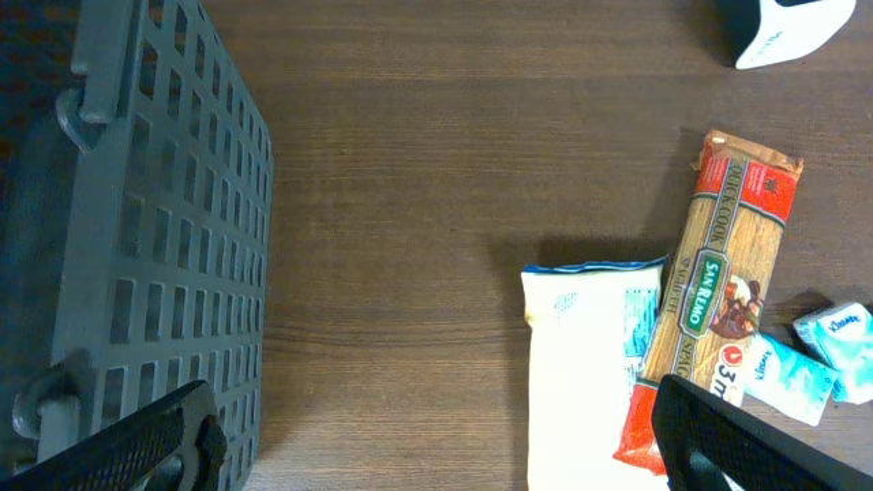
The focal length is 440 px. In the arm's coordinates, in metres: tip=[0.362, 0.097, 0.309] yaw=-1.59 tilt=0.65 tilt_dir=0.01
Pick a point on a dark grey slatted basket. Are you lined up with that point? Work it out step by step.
Dark grey slatted basket: at (156, 117)
Where the gripper would land, going straight down: (443, 350)
Gap right in the picture ≈ -0.127 m
Gap up in the picture ≈ 0.108 m
Picture right, in the arm's axes = (cos(yaw), sin(yaw)) = (cos(-1.59), sin(-1.59)) = (-0.019, -1.000)
Picture up, in the arm's axes = (-sin(yaw), cos(yaw)) = (1.000, -0.019)
Move = gap right × picture right + gap up × picture up = -0.127 × (-0.019, -1.000) + 0.108 × (1.000, -0.019) = (0.110, 0.125) m
Goal = tip + move = (0.362, 0.097) + (0.110, 0.125) = (0.472, 0.222) m
Length of the move = √(0.110² + 0.125²) = 0.167 m
Lined up (within 0.02 m)? 0.167 ≥ 0.02, so no
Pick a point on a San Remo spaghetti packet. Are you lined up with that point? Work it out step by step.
San Remo spaghetti packet: at (746, 179)
Where the gripper would land, going straight down: (443, 350)
Gap right in the picture ≈ 0.275 m
Gap up in the picture ≈ 0.155 m
Picture right, in the arm's axes = (cos(yaw), sin(yaw)) = (cos(-1.59), sin(-1.59)) = (-0.019, -1.000)
Picture up, in the arm's axes = (-sin(yaw), cos(yaw)) = (1.000, -0.019)
Move = gap right × picture right + gap up × picture up = 0.275 × (-0.019, -1.000) + 0.155 × (1.000, -0.019) = (0.150, -0.278) m
Goal = tip + move = (0.362, 0.097) + (0.150, -0.278) = (0.512, -0.181) m
Length of the move = √(0.150² + (-0.278)²) = 0.316 m
Lined up (within 0.02 m)? 0.316 ≥ 0.02, so no
